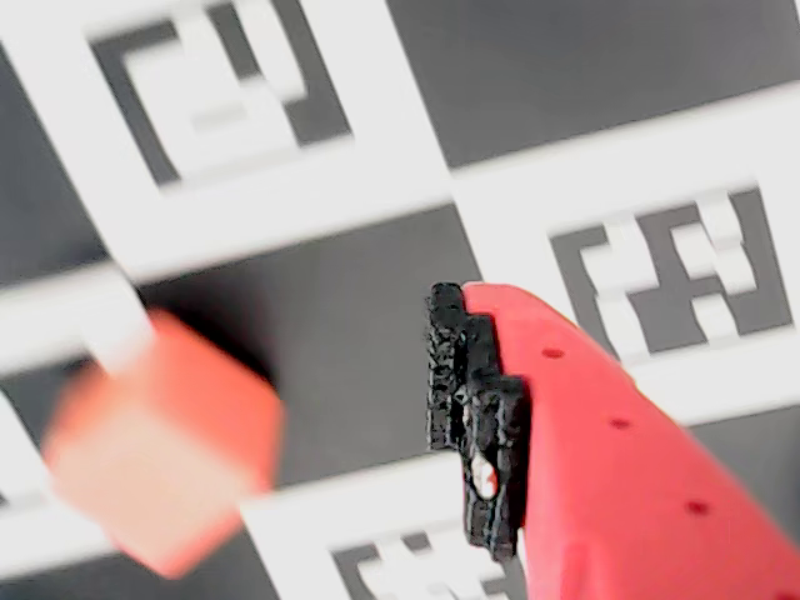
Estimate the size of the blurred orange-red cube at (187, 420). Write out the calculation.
Actual size ~ 3.8 cm
Edges: (96, 521), (239, 364)
Size in pixels = sqrt((239 - 96)**2 + (521 - 364)**2) = 212 px
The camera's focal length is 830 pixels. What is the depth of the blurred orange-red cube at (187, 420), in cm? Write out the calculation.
Distance = focal length * actual size / size in pixels = 830 * 3.8 / 212 = 14.9 cm
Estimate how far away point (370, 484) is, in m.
0.17
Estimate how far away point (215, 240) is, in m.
0.15
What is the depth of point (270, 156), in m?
0.14
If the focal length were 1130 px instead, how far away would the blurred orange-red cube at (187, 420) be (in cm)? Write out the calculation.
Distance = focal length * actual size / size in pixels = 1130 * 3.8 / 212 = 20.3 cm
